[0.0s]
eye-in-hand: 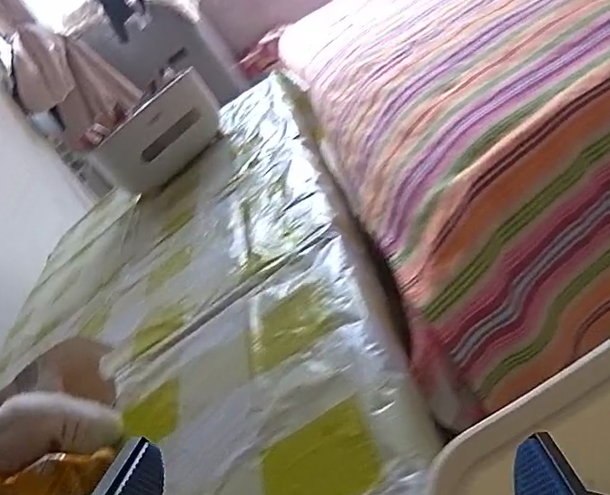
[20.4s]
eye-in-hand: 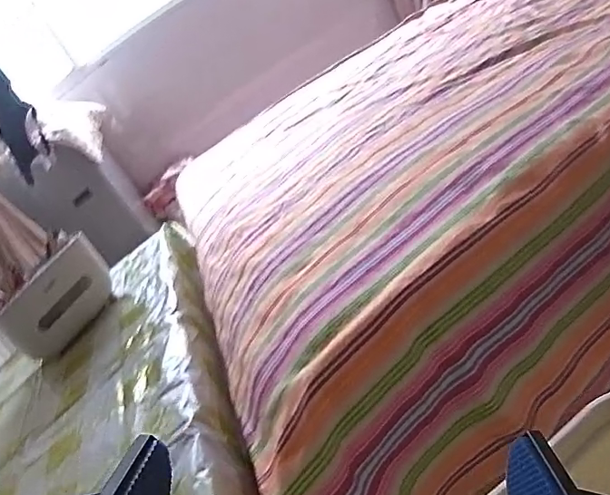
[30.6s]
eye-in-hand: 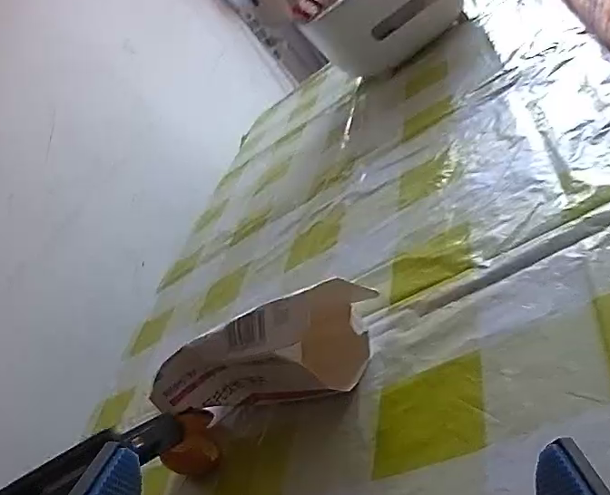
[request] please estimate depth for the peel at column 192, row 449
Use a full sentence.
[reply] The range from the camera to the peel at column 192, row 449 is 30.4 cm.
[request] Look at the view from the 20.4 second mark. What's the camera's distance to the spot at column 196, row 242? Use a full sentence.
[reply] The estimated depth of the spot at column 196, row 242 from the camera is 92.9 cm.
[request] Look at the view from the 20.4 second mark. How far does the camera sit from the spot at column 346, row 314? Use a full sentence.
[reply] The distance between the camera and the spot at column 346, row 314 comes out to 37.9 cm.
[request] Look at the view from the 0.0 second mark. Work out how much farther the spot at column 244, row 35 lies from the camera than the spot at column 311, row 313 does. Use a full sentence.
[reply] The depth of the spot at column 244, row 35 exceeds that of the spot at column 311, row 313 by 230.0 cm.
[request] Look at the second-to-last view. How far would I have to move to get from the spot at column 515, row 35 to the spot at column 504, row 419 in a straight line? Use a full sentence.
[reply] From the spot at column 515, row 35 to the spot at column 504, row 419 it is 64.3 cm.
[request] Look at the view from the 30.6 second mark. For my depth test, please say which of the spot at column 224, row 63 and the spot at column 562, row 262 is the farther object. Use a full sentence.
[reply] From the camera's viewpoint, the farther of the spot at column 224, row 63 and the spot at column 562, row 262 is the spot at column 224, row 63.
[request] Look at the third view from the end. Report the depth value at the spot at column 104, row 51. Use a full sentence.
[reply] The camera is separated from the spot at column 104, row 51 by 195.5 cm.
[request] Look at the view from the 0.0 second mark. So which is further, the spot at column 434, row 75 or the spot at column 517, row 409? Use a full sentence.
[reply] Ranking the spot at column 434, row 75 and the spot at column 517, row 409 by depth, the farther comes out as the spot at column 434, row 75.
